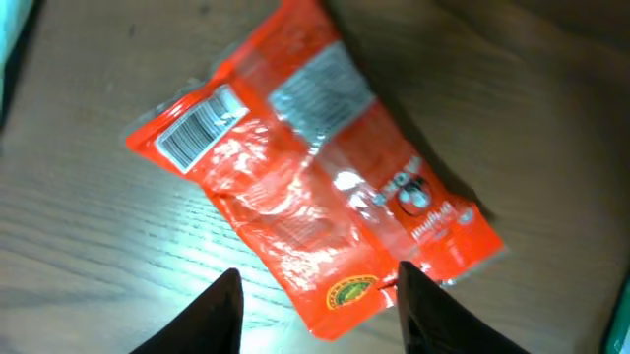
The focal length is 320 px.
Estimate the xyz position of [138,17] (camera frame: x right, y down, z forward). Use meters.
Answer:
(-0.087, -0.079, 0.158)

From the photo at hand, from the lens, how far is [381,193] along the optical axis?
0.478 feet

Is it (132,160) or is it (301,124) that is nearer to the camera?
(301,124)

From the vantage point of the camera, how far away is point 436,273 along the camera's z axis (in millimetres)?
170

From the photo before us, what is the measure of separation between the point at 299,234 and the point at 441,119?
0.318 feet

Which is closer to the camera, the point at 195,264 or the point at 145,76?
the point at 145,76

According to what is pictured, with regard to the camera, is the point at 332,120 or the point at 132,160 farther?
the point at 132,160

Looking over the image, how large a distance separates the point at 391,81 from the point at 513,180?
89mm

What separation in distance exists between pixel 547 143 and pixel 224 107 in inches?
6.76

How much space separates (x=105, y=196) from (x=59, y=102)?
0.177 ft

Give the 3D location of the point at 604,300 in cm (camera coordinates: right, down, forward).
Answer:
(17.9, 7.6, 19.3)

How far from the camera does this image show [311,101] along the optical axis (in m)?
0.136

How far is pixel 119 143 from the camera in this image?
0.171 meters

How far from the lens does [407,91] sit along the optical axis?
0.550ft

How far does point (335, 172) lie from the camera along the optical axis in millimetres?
143

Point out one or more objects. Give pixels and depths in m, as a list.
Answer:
- red packet (315, 187): 0.147 m

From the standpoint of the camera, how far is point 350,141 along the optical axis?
0.462 feet

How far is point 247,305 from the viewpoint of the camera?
190 mm
